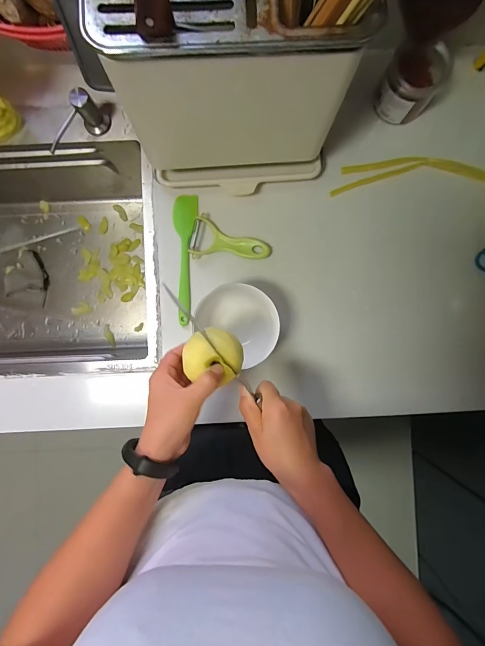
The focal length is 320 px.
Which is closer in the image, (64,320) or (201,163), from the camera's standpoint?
(201,163)

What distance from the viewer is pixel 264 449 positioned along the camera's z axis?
37.1 cm

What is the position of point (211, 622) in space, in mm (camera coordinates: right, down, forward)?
(-19, 181, 195)

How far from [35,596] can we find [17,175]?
2.477 feet

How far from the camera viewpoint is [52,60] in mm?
552

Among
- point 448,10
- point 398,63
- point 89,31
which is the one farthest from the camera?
point 398,63

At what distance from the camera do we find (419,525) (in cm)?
120.4

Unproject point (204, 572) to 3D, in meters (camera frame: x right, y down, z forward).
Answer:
(-0.027, 0.177, 0.229)

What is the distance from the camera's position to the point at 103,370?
0.531m

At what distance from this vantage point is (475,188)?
0.532 metres

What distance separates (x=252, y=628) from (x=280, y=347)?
0.367 m

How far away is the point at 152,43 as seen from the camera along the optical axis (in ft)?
0.945

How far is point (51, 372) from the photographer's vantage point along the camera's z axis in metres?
0.526

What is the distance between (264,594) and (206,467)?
0.727 feet

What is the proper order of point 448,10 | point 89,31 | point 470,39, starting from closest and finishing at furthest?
point 89,31 < point 448,10 < point 470,39

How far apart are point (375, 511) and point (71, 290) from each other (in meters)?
1.830

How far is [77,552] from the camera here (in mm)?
316

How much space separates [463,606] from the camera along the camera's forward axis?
3.364ft

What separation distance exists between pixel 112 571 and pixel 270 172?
543mm

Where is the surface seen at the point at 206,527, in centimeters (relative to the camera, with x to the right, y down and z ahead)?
(-3.7, 21.6, 34.1)

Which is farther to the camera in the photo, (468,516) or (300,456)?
(468,516)

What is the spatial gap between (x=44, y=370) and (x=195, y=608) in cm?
44.5

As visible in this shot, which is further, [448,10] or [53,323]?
[53,323]
